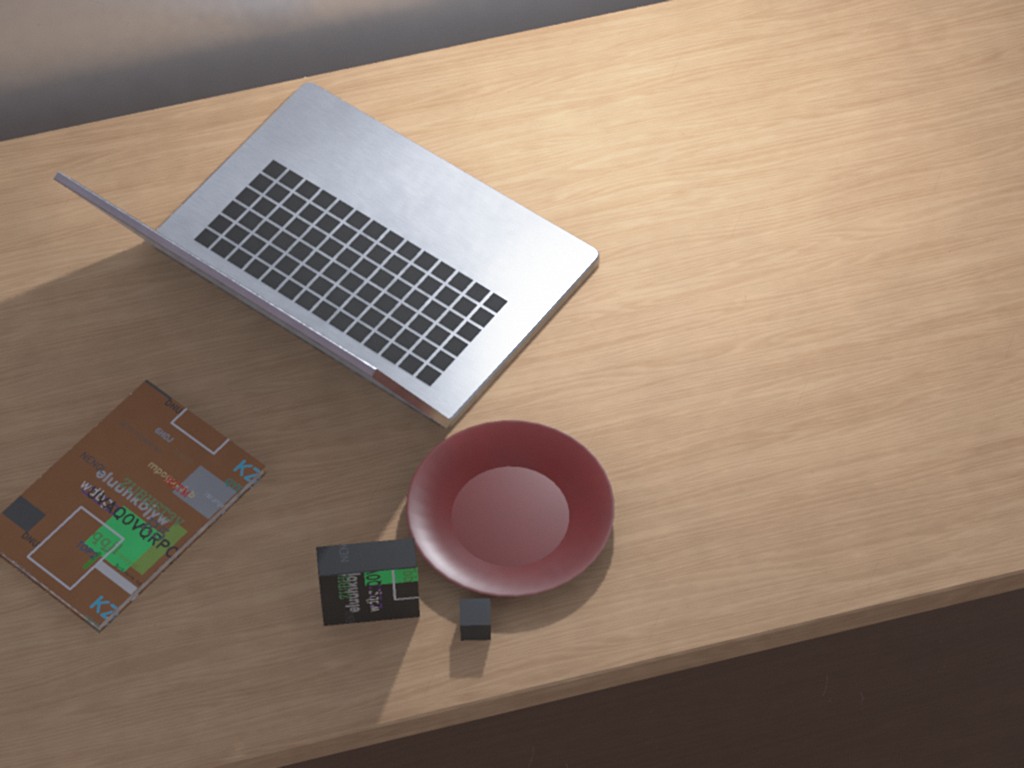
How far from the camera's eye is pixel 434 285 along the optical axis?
2.86 metres

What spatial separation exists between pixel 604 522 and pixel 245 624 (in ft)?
1.01

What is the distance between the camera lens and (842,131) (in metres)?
2.97

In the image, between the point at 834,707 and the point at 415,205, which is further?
the point at 834,707

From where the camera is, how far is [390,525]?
8.967 feet

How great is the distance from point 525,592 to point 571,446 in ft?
0.49

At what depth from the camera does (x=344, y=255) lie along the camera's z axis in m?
2.88

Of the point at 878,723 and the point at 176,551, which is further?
the point at 878,723

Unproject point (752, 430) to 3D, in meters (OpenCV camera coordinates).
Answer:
(0.204, 0.040, 2.785)

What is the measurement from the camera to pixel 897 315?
2851mm

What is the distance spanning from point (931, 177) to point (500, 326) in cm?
42.2

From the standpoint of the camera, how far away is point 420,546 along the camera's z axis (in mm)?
2700

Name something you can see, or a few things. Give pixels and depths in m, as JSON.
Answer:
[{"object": "laptop", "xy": [372, 252], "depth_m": 2.877}, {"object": "block", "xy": [475, 619], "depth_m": 2.653}]

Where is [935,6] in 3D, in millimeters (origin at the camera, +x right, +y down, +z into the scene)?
(394, -352, 3051)

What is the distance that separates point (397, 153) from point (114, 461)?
402mm

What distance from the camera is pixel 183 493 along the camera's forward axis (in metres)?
2.74

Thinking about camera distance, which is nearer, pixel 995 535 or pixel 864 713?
pixel 995 535

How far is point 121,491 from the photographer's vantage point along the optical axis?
2740 millimetres
